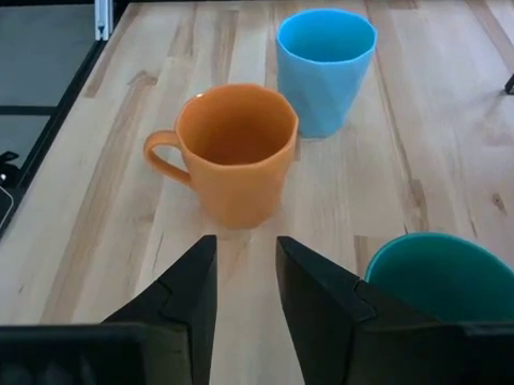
If the teal cup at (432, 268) were knocked directly away from the orange mug at (235, 134), would it slide toward the left or right edge of the picture?
right
If the gripper moved left, as seen from its wrist camera, would that carry it toward the teal cup?
no
For someone standing across from the camera and looking straight back at it, is the blue mug at (327, 37) to the left or right of the orange mug at (235, 134)?
left
Should a hand pushing the blue mug at (327, 37) toward the gripper rest on its left side, camera's view?
no
